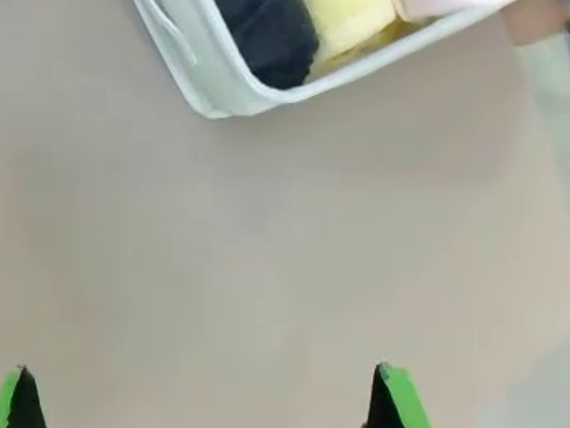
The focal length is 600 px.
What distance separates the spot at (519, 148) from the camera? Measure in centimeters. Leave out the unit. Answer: 55.4
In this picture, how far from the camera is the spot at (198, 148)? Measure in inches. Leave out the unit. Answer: 17.3
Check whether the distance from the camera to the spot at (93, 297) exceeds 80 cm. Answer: no
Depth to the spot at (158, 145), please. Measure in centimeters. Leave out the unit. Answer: 42.7
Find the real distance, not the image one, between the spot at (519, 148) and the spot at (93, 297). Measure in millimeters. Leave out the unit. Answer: 410
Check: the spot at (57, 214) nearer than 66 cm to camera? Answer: yes
